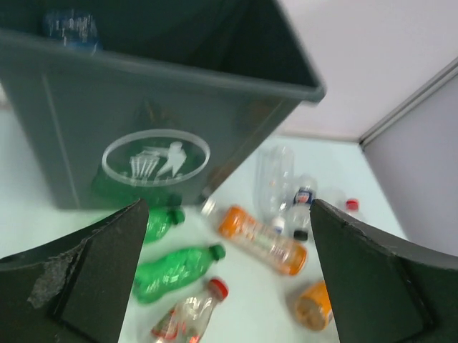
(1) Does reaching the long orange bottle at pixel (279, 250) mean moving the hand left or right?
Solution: right
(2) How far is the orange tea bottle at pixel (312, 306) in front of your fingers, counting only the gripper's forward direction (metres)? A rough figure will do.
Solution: 0.05
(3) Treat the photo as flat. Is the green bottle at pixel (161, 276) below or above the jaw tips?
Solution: below
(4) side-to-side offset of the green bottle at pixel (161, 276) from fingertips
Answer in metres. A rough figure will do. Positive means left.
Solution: +0.10
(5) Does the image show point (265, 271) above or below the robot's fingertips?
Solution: below
